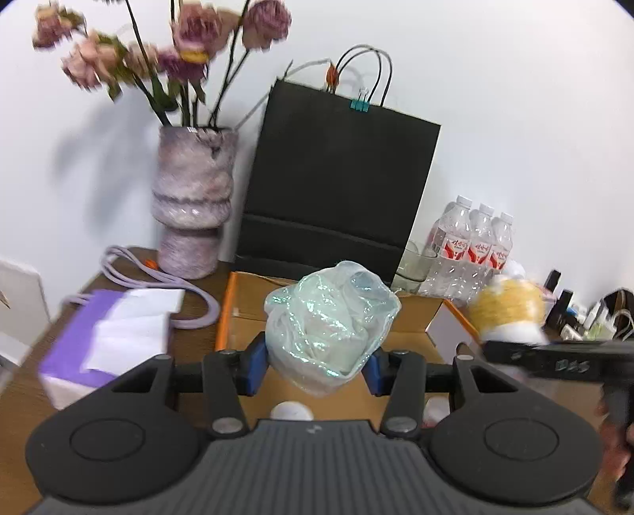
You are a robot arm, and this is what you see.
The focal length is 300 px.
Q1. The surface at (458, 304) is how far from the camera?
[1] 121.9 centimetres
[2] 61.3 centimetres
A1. [2]

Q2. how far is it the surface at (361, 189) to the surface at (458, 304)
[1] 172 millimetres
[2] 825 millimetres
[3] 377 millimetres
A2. [3]

